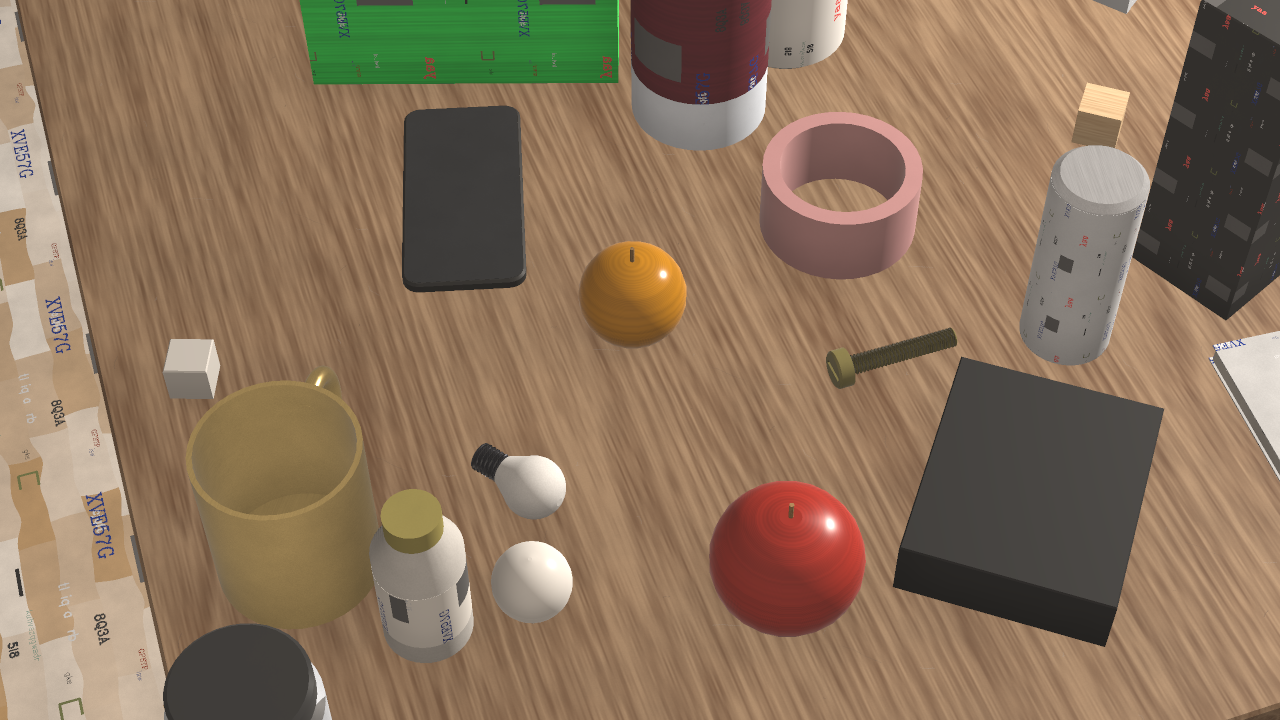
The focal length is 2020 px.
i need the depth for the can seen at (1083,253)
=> Approximately 1106 mm.
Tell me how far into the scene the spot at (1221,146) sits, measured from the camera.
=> 1129 mm from the camera.
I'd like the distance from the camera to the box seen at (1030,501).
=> 1074 mm from the camera.
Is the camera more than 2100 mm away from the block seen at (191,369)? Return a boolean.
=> False
